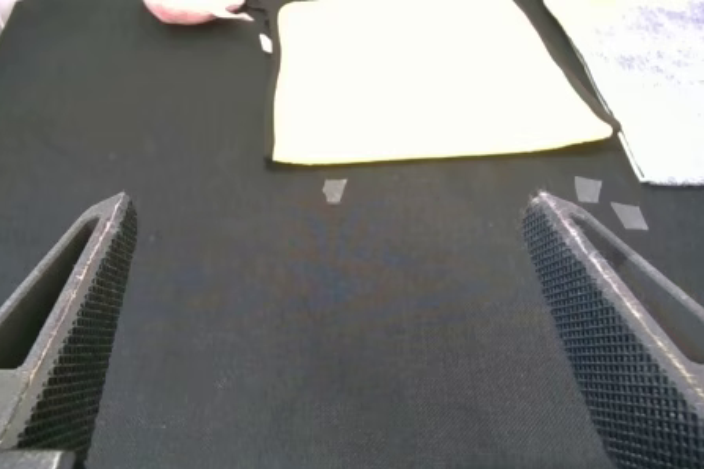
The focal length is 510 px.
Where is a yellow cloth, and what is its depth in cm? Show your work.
Position in the image: (422, 79)
Opposite edges: (277, 82), (567, 82)
Size in pixels = 567 - 277 = 290 px
Physical size ~ 29.2 cm
Depth = focal length * physical size / size in pixels = 510 * 29.2 / 290 = 51.4 cm
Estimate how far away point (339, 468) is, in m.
0.290
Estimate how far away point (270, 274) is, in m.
0.383
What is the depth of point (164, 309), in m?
0.364
